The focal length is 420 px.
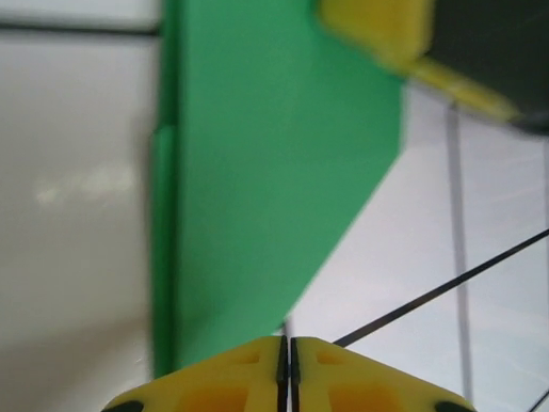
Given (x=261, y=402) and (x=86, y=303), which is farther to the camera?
(x=86, y=303)

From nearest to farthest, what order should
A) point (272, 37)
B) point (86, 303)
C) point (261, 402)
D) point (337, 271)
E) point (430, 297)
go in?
point (261, 402), point (86, 303), point (272, 37), point (337, 271), point (430, 297)

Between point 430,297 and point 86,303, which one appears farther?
point 430,297

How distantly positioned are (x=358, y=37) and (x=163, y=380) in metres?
0.096

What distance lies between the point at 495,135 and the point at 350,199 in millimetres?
105

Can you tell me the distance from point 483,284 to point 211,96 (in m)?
0.164

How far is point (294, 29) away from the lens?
125 millimetres

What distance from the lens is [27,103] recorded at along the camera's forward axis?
3.46 inches

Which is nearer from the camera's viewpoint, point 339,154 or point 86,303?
point 86,303

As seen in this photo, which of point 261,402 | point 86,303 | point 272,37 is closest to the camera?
point 261,402

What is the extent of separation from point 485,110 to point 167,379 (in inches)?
4.27

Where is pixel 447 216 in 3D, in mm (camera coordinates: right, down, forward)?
(75, 4, 181)

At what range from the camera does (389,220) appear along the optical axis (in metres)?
0.158

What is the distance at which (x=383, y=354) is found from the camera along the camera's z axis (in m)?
0.160

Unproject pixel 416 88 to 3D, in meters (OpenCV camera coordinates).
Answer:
(0.056, -0.046, 0.164)

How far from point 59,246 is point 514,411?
0.816ft

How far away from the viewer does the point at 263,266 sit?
0.124 metres

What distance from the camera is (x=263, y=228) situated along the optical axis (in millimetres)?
123

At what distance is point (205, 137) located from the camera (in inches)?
4.35

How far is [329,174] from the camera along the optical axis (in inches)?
5.42

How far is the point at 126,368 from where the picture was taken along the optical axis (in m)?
0.103

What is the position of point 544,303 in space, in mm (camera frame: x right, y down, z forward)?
(161, 58, 246)

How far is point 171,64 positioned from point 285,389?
7.9 cm
